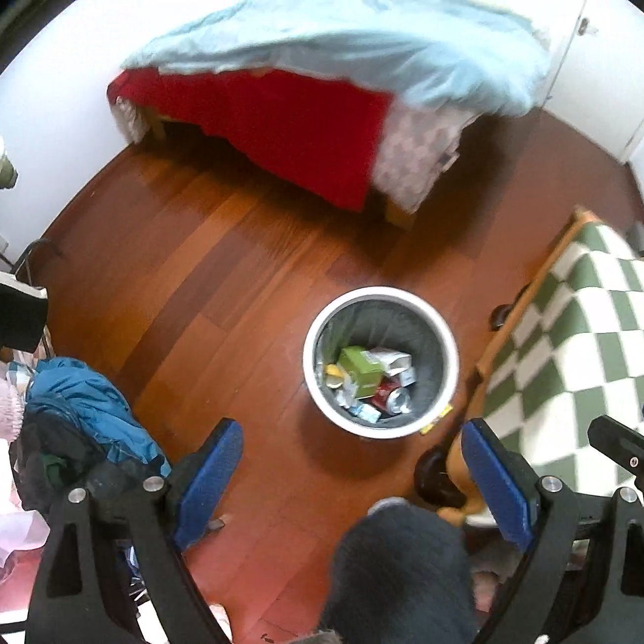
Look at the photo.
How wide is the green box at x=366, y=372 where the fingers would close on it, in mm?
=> 68 mm
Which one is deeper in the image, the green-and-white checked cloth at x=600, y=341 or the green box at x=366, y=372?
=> The green box
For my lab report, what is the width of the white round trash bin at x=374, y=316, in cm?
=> 24.3 cm
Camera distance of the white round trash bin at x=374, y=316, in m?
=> 0.549 m
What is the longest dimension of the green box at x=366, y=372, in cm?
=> 10.4 cm
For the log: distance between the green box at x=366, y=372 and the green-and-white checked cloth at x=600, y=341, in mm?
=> 407 mm
